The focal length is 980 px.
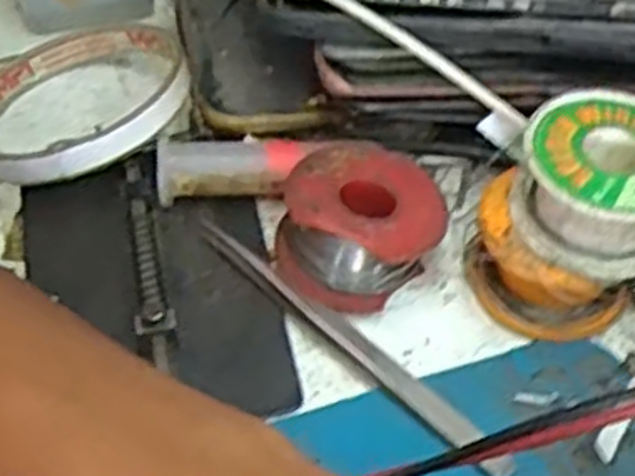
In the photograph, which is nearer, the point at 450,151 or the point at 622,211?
the point at 622,211

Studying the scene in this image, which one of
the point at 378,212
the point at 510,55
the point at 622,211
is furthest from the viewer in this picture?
the point at 510,55

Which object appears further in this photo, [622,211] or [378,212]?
[378,212]

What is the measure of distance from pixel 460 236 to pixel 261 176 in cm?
7.3

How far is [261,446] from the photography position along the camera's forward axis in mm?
239

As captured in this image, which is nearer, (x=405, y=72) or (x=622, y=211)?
(x=622, y=211)

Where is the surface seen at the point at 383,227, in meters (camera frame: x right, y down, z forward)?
(0.021, -0.003, 0.308)

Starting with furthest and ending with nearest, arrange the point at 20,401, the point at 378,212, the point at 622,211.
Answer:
the point at 378,212, the point at 622,211, the point at 20,401

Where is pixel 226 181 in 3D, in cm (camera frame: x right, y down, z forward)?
(-3.1, -1.9, 33.9)

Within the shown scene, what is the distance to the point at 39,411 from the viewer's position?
0.793 ft

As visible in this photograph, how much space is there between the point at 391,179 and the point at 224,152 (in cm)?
6.0

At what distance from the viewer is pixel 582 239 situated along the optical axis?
0.958ft

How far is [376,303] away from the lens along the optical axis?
320 mm

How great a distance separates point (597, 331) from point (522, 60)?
0.099 m

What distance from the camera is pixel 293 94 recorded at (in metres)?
0.367

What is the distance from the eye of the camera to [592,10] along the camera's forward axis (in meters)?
0.338

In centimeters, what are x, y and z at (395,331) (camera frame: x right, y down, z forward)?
(2.5, 3.0, 31.8)

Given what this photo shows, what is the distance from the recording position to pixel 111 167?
0.338 meters

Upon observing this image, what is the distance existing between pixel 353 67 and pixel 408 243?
0.237ft

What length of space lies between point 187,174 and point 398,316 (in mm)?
86

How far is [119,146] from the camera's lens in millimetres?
333

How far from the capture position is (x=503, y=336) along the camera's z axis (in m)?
0.315

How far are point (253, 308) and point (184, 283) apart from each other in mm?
25
